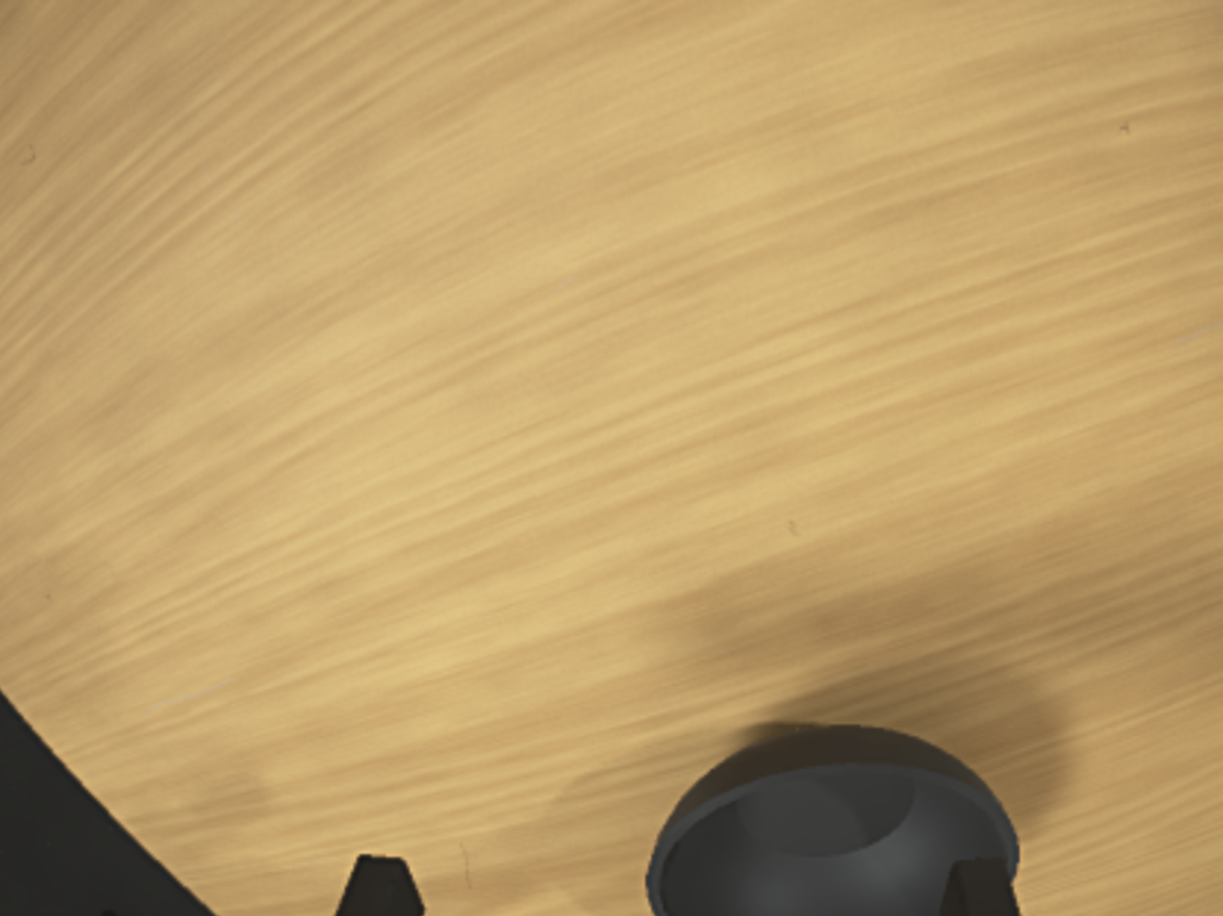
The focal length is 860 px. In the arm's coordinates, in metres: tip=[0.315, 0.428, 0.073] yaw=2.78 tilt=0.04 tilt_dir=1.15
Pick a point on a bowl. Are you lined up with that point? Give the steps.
Bowl: pixel (823, 852)
Where the gripper would land: (691, 631)
Offset right in the picture ~ 0.033 m
Offset up in the picture ~ -0.074 m
Picture right, in the arm's axes = (cos(yaw), sin(yaw)) = (cos(2.78), sin(2.78)) = (-0.935, 0.354)
Picture up, in the arm's axes = (-sin(yaw), cos(yaw)) = (-0.354, -0.935)
Move = offset right * picture right + offset up * picture up = 0.033 * (-0.935, 0.354) + (-0.074) * (-0.354, -0.935) = (-0.005, 0.081) m
Goal = tip + move = (0.315, 0.428) + (-0.005, 0.081) = (0.310, 0.509) m
Length of the move = sqrt((-0.005)**2 + 0.081**2) = 0.081 m
Lined up (within 0.02 m)? 0.081 >= 0.02, so no
